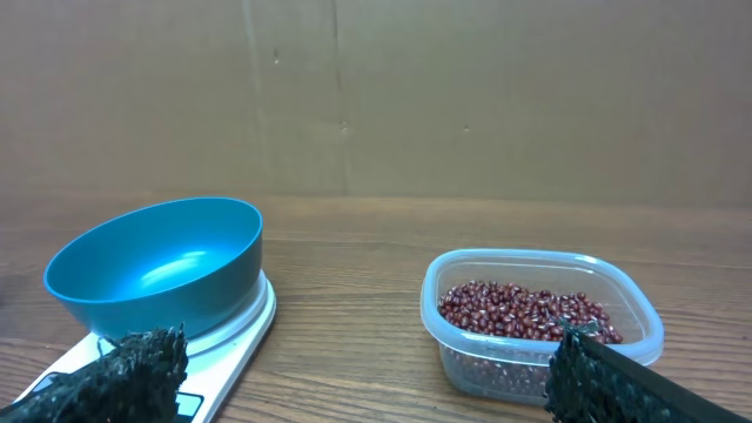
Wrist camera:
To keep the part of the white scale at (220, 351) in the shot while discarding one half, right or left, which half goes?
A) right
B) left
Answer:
A
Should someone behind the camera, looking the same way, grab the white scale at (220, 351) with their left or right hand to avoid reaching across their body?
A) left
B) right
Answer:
A
